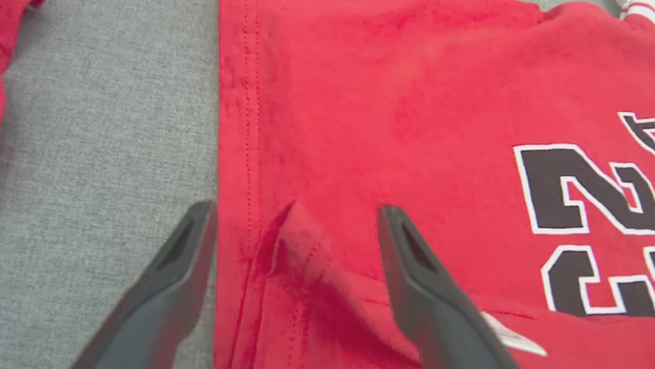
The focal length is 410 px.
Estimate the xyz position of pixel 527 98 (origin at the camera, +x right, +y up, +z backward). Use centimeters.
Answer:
(10.1, 4.3, -21.8)

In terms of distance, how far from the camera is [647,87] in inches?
9.88

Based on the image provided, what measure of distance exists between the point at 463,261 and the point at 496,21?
137mm

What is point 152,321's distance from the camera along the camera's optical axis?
0.222 feet

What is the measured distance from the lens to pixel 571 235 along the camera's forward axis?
0.642ft

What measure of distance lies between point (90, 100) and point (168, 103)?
0.033 metres

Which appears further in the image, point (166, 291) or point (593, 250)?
point (593, 250)

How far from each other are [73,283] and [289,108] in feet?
0.364

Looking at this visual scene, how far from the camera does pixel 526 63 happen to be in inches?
8.77

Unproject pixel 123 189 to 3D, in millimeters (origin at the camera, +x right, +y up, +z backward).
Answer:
(-80, -2, -153)

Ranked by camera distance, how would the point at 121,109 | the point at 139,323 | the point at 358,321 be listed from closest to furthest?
1. the point at 139,323
2. the point at 358,321
3. the point at 121,109

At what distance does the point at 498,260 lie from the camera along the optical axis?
0.182 meters

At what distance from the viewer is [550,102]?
0.221 meters

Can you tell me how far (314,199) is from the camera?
0.168m

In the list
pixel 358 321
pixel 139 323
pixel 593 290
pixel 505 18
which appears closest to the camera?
pixel 139 323

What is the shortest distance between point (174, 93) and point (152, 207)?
0.177ft

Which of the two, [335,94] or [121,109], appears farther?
[335,94]

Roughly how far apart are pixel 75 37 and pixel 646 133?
0.300 m

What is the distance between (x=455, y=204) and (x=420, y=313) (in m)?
0.114

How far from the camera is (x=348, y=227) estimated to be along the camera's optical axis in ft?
0.553

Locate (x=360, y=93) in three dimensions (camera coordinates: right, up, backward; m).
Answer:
(0.016, 0.043, -0.197)

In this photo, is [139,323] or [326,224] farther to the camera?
[326,224]

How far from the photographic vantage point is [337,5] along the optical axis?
206 mm
